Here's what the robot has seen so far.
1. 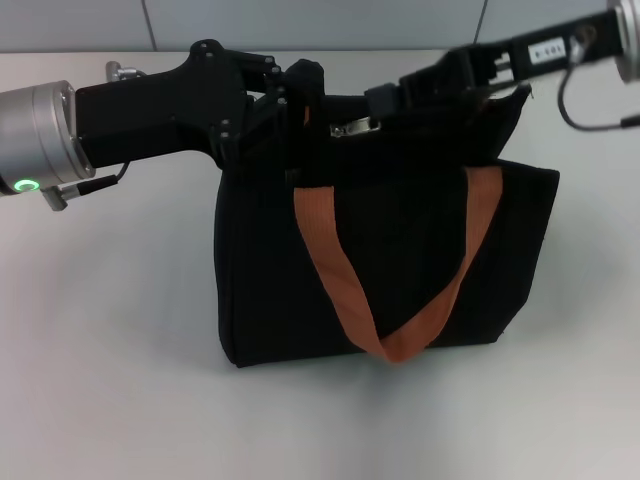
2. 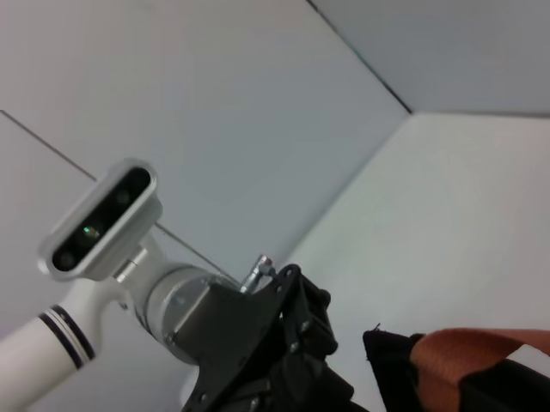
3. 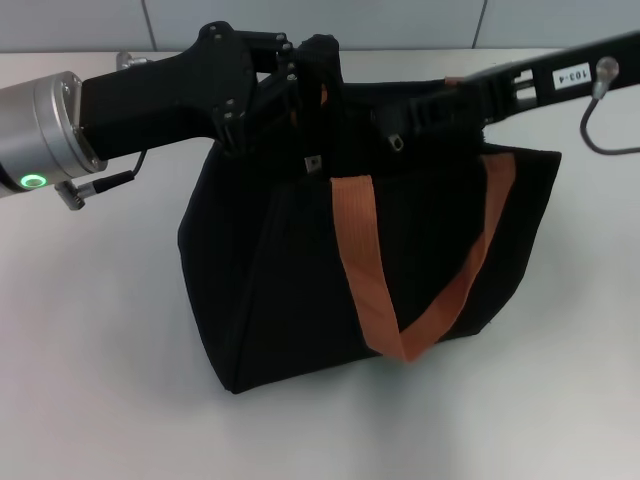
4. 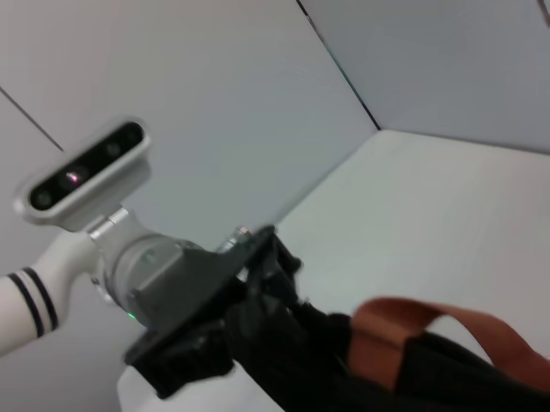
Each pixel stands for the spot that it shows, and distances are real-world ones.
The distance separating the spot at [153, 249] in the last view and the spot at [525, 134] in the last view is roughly 19.0 inches.
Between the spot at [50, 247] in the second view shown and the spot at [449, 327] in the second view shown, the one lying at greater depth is the spot at [449, 327] in the second view shown.
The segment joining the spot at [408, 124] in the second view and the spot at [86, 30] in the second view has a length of 20.0 inches.
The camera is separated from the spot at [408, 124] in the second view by 33.8 inches.
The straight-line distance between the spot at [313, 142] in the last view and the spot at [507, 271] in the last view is 17.7 inches.
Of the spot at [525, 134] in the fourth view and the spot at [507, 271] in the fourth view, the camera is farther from the spot at [525, 134] in the fourth view.
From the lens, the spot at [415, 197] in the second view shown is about 27.8 inches away.
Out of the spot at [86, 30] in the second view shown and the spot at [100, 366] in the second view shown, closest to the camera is the spot at [86, 30] in the second view shown.
